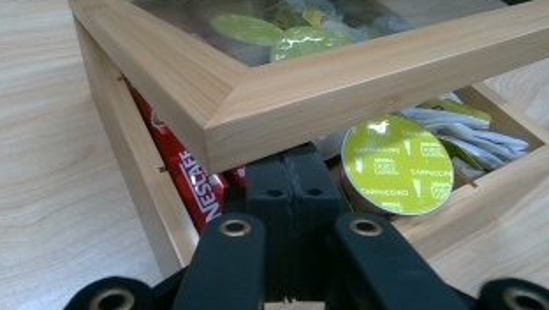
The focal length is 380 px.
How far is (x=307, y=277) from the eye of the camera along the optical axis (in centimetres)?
8.4

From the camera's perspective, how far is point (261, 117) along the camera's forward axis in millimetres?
86

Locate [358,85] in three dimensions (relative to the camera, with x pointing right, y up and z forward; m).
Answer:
(0.021, 0.017, 0.097)

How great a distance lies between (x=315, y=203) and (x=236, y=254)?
0.022m

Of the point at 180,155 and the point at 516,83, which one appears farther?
the point at 516,83

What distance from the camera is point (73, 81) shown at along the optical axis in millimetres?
300

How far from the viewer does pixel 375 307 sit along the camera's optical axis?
0.190 feet

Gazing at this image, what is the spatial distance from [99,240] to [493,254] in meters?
0.256

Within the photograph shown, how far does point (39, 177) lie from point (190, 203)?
0.450 ft

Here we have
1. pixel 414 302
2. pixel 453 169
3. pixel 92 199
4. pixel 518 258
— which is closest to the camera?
pixel 414 302

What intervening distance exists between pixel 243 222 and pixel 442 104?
0.210 m

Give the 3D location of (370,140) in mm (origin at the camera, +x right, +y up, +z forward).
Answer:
(46, 7, 191)

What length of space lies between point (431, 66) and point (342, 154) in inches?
3.11

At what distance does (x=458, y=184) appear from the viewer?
20.8 cm

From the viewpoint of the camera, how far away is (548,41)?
0.158m

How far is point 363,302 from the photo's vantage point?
0.063 metres

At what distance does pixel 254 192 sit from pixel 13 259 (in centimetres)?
19.6

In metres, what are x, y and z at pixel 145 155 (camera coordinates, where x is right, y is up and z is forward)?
(-0.062, 0.000, 0.177)

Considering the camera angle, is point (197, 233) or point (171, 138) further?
point (171, 138)

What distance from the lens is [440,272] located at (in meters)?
0.254

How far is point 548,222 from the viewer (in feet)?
0.977

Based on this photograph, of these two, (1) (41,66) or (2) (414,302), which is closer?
(2) (414,302)

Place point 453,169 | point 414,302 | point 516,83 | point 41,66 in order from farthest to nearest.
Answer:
1. point 516,83
2. point 41,66
3. point 453,169
4. point 414,302
